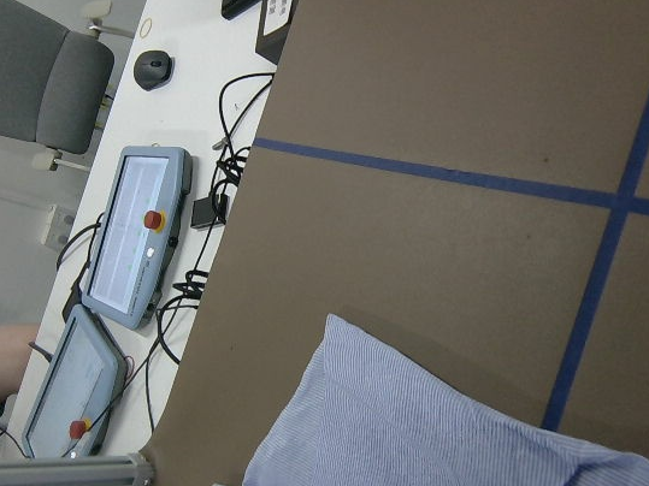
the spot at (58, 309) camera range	114 centimetres.
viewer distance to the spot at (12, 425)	115 centimetres.
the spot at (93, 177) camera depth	118 centimetres.
